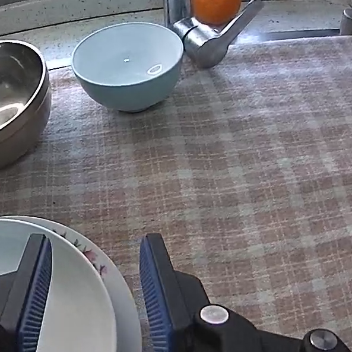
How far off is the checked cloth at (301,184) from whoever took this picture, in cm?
33.0 centimetres.
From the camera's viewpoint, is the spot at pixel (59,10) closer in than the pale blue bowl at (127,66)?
No.
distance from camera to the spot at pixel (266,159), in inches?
13.6 inches.
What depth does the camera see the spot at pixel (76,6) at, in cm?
50.5 centimetres.
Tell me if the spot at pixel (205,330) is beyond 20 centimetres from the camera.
No.
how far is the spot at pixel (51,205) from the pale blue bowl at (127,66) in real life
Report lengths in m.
0.165 metres.
